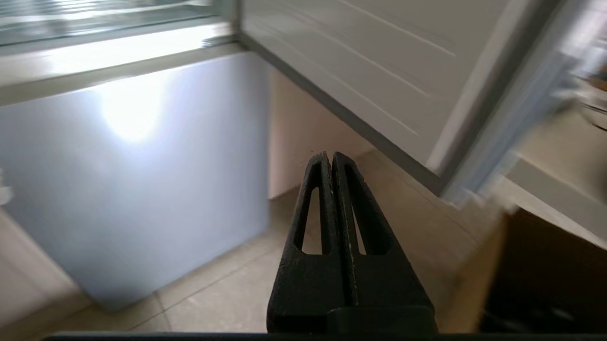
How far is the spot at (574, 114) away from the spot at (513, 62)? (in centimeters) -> around 33.5cm
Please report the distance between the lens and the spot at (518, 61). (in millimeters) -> around 286mm
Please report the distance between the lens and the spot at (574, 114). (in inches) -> around 20.0in
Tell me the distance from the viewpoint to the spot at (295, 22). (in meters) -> around 0.534m
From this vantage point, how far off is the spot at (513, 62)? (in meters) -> around 0.289m
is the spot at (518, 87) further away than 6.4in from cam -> yes
